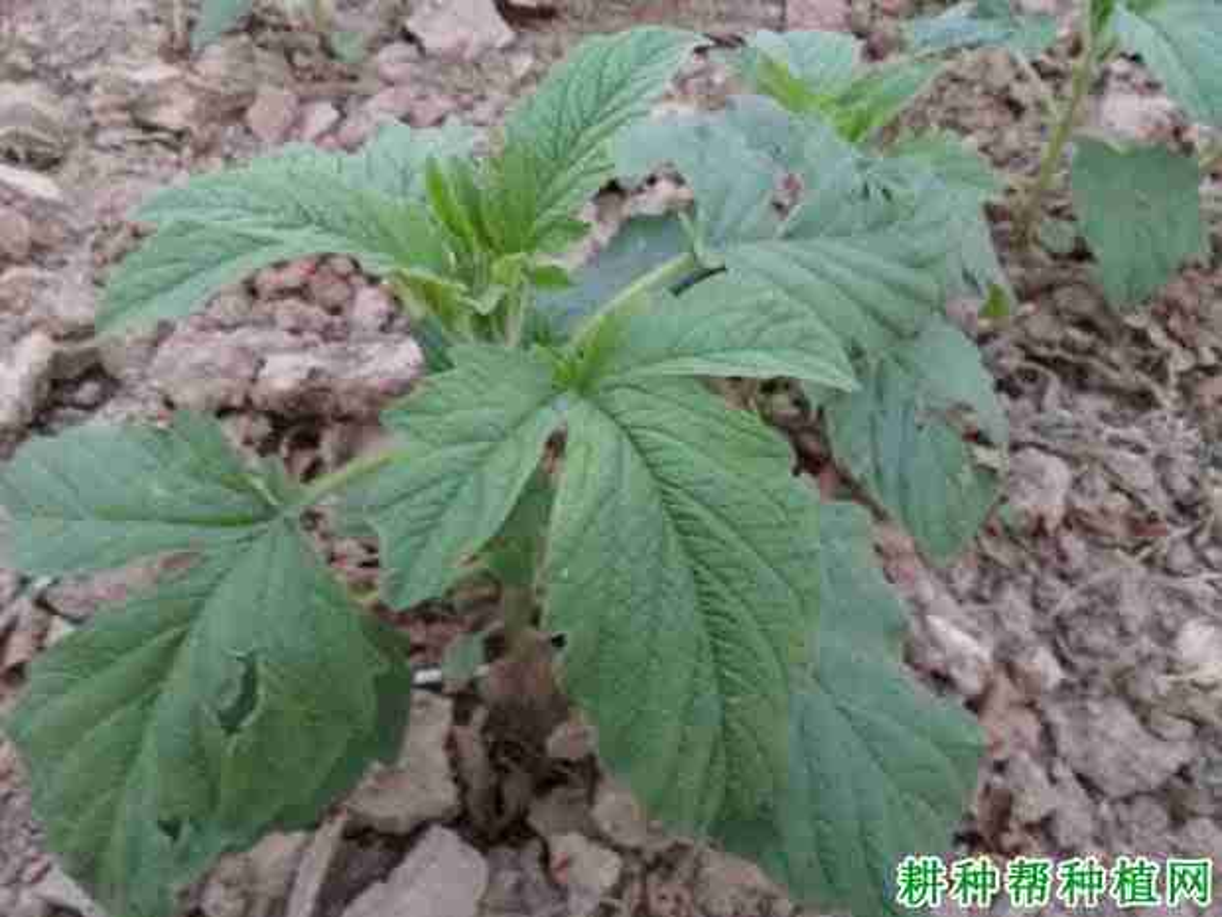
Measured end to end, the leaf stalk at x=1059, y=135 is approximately 64 mm.
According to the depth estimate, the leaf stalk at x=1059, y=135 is 494 mm from the camera.
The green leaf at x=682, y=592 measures 45 mm across.
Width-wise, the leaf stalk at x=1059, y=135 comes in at 5 mm.
